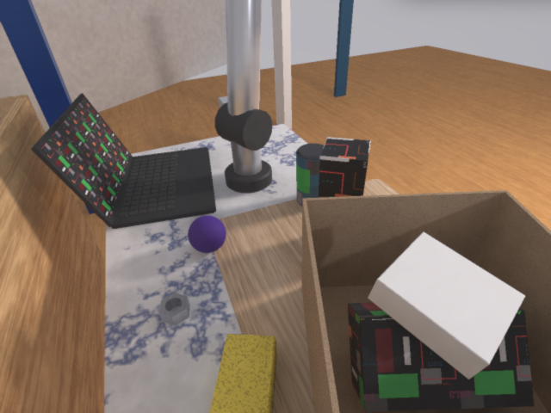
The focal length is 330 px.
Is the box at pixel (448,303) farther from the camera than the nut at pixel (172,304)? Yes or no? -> No.
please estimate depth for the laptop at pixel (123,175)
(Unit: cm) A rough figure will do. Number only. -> 80
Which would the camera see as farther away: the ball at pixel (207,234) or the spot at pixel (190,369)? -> ball at pixel (207,234)
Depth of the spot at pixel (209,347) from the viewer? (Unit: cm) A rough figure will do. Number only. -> 44
